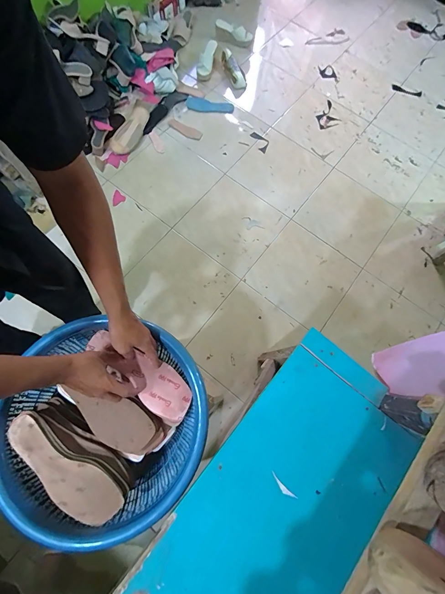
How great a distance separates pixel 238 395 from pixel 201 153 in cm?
115.9

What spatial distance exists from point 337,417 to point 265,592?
29.4cm

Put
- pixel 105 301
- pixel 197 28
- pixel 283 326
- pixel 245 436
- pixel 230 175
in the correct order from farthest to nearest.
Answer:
pixel 197 28, pixel 230 175, pixel 283 326, pixel 245 436, pixel 105 301

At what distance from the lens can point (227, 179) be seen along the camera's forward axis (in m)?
1.391

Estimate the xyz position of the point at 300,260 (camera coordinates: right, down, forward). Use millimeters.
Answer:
(346, -161, 1278)

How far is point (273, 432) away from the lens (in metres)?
0.525

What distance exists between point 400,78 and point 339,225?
103.9cm

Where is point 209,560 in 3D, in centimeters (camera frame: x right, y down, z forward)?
(-2.2, 42.5, 46.4)

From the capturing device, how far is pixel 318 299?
124.5 centimetres

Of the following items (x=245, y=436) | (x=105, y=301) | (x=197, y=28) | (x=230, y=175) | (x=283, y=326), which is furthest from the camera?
(x=197, y=28)

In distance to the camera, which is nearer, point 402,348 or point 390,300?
point 402,348

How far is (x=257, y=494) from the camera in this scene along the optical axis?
49.2 centimetres

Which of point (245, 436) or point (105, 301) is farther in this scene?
point (245, 436)

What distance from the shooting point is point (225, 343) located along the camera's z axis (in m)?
1.155

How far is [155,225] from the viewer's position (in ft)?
4.243

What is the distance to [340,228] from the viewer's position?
1316 millimetres

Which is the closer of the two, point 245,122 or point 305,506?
point 305,506

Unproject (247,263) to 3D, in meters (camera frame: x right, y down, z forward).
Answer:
(0.110, -0.150, 1.272)

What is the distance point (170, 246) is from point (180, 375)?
782 millimetres

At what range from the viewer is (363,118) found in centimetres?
149.3

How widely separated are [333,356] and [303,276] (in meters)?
0.733

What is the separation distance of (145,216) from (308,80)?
1.249 metres

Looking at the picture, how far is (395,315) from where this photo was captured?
3.990ft
